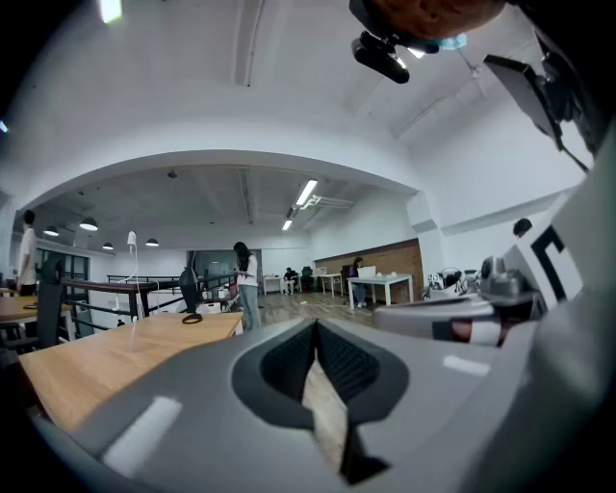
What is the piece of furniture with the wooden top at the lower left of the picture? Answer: A table
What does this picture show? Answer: A wide fisheye view from a gripper in a large white-walled room with tables, ceiling lights and several people.
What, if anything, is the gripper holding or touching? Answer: It seems to have a thin, pale, flat piece between its dark jaws.
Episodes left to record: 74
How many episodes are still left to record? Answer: 74 episodes
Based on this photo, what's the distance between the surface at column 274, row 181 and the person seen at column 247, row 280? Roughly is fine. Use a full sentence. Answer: A string stretched from the surface at column 274, row 181 to the person seen at column 247, row 280 would measure 2.8 m.
